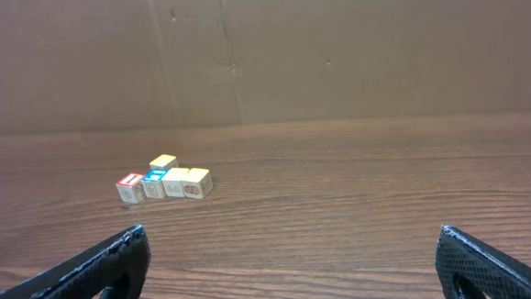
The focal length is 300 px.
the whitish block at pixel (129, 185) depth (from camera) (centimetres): 41.3
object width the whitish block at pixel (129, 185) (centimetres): 3.4
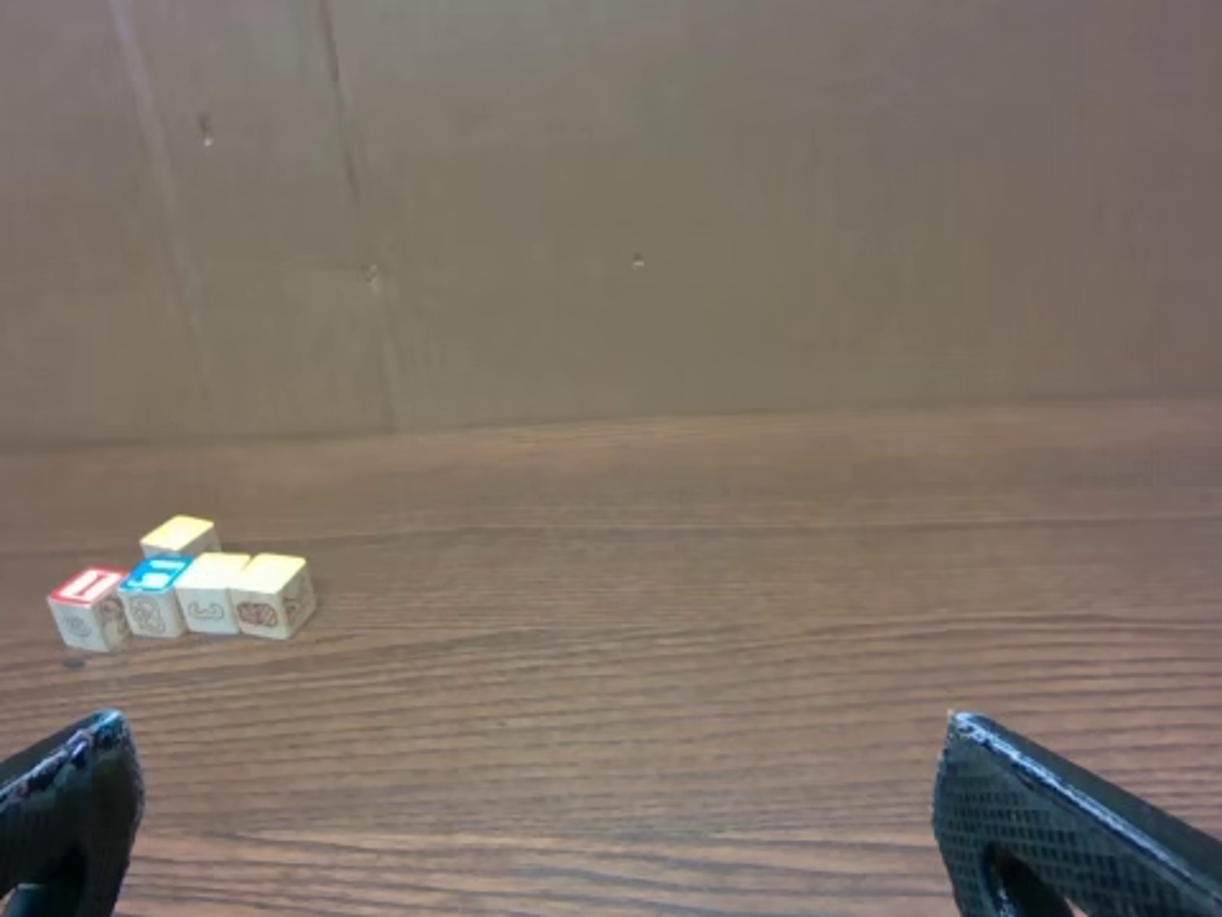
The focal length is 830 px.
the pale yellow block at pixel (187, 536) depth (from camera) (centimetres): 46.5
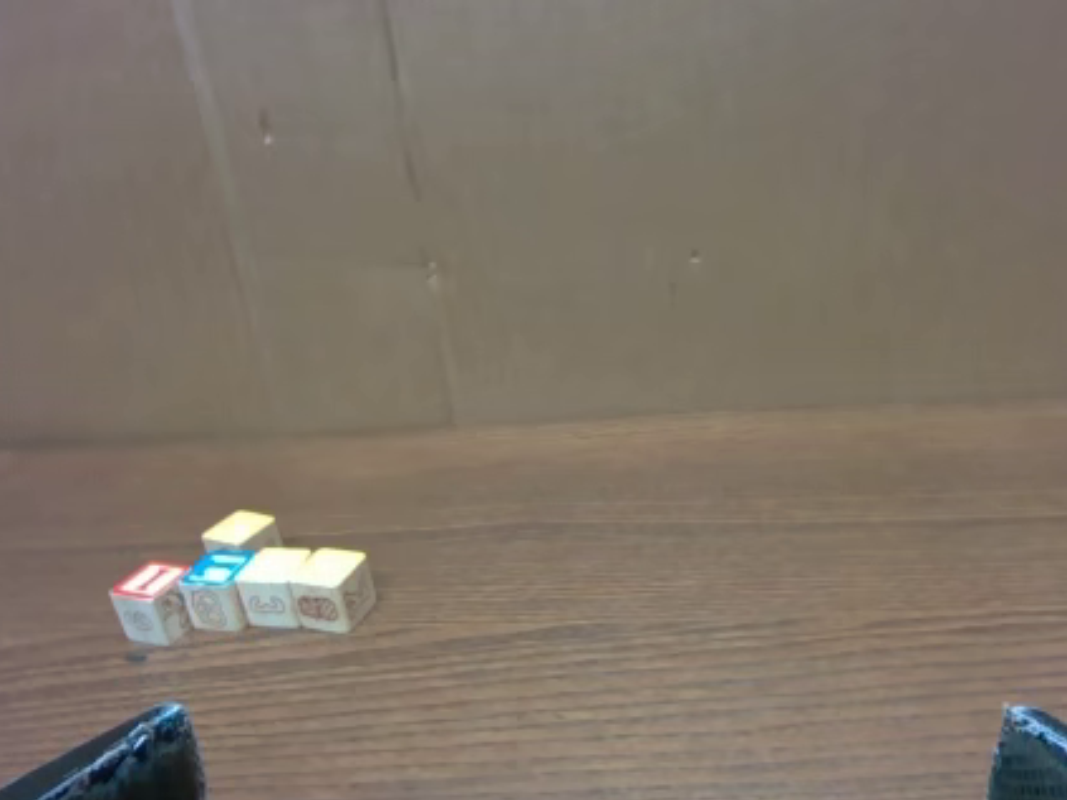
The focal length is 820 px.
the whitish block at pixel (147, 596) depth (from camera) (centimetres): 41.3
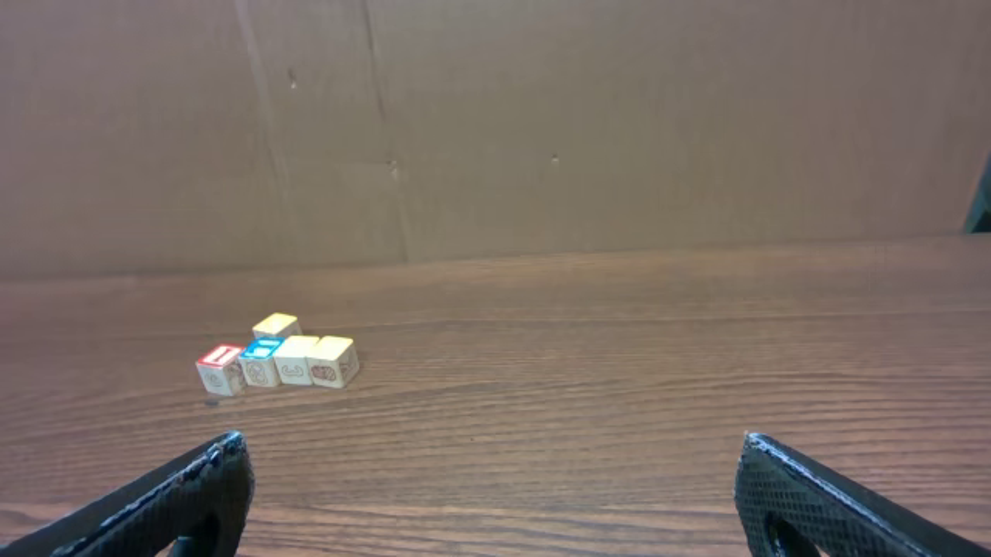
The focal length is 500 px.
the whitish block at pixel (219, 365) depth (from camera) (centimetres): 41.3
